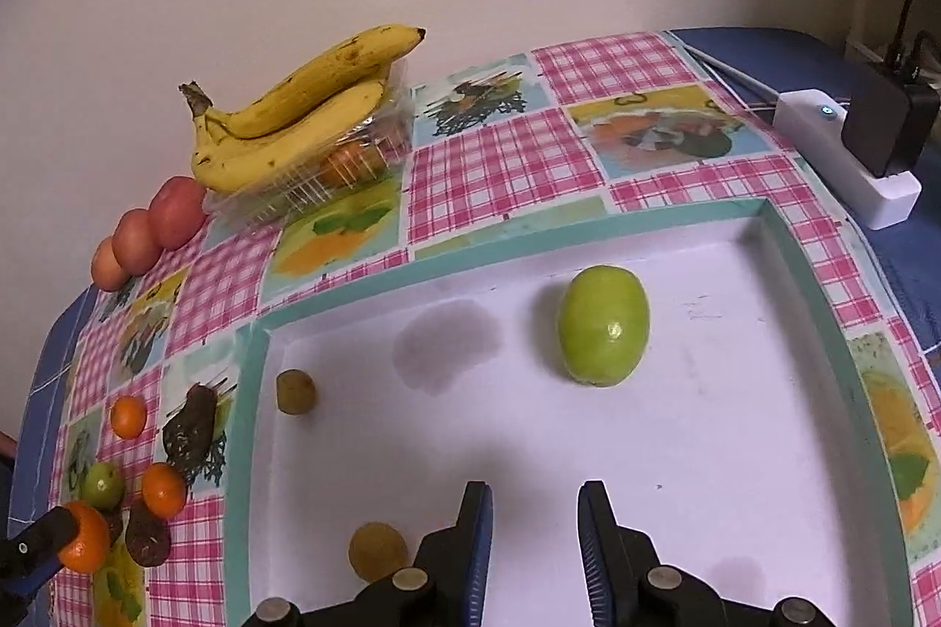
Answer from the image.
- the green fruit at (602, 321) aperture needed: 36 millimetres
- estimated 3D distance, the charger at (874, 120) to the orange fruit at (165, 492): 476 millimetres
- farther from viewpoint the orange fruit at (165, 492) vs the green fruit at (602, 321): the orange fruit
